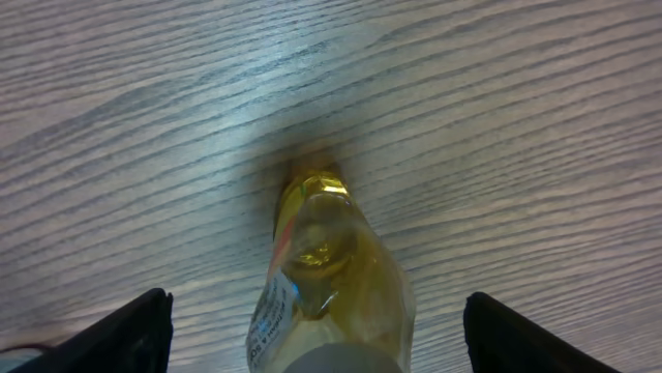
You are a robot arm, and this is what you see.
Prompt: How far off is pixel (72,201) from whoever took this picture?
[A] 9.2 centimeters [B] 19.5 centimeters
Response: B

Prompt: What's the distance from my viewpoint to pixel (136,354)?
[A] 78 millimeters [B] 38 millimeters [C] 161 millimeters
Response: A

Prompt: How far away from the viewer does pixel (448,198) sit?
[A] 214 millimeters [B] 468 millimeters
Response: A

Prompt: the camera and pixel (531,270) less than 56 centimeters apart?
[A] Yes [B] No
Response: A

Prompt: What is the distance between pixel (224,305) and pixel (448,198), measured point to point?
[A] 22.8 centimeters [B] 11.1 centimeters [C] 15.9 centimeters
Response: C

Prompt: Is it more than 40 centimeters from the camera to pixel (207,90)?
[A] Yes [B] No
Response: B

